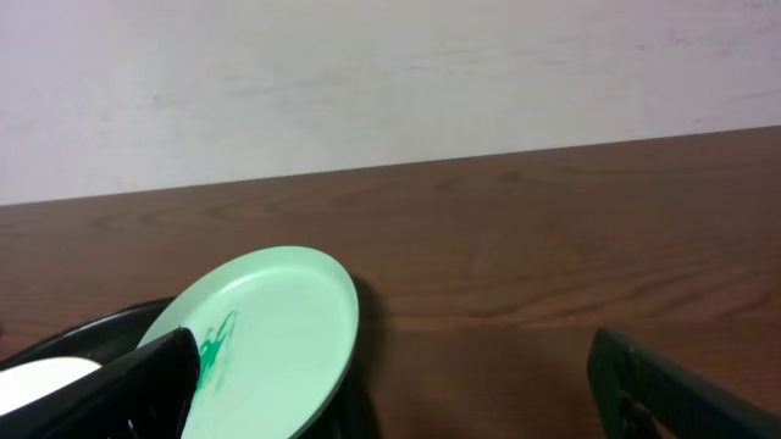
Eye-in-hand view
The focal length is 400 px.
Prompt: The pale mint round plate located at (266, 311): how far in front of the fingers, along the direction the hand points?
Response: The pale mint round plate is 0.183 m ahead.

Prompt: Would the gripper have to move left or right to meet the pale mint round plate?
Response: Left, no doubt.

